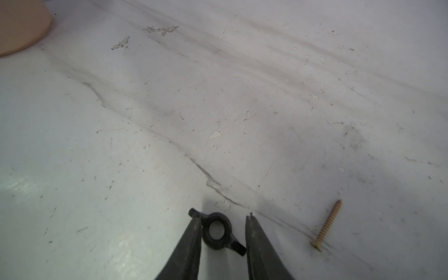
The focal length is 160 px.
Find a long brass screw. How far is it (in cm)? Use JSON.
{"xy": [315, 243], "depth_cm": 10.3}
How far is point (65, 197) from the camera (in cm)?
12.4
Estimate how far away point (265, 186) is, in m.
0.123
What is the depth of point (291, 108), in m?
0.153
